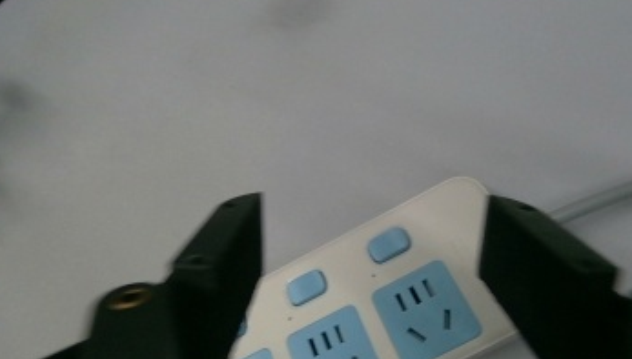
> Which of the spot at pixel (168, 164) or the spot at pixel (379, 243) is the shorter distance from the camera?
spot at pixel (379, 243)
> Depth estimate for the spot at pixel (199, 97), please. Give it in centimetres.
30.8
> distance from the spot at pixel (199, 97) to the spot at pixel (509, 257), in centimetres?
26.9
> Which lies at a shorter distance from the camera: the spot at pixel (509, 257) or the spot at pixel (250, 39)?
spot at pixel (509, 257)
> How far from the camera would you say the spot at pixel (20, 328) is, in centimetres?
26.6
